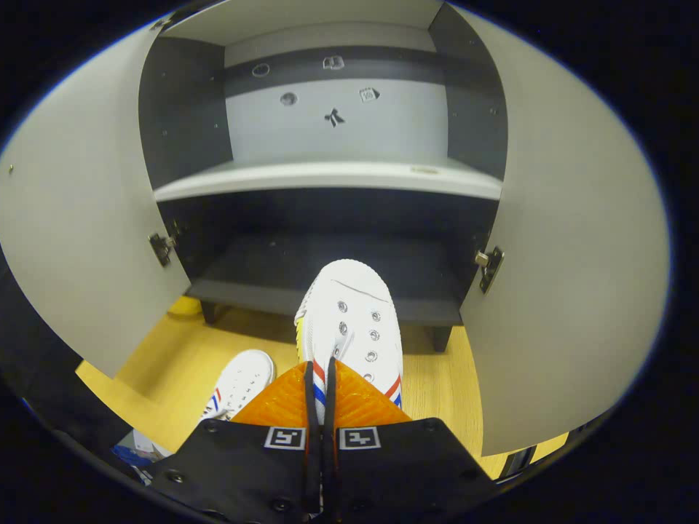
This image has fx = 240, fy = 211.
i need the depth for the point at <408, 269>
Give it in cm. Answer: Roughly 36.5 cm
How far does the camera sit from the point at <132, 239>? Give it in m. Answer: Roughly 0.215 m
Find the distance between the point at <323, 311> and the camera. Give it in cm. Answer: Roughly 15.3 cm
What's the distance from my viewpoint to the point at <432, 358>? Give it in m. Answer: Roughly 0.341 m
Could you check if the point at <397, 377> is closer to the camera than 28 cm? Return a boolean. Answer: True
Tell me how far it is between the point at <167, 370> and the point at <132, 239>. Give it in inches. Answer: Roughly 10.0 in
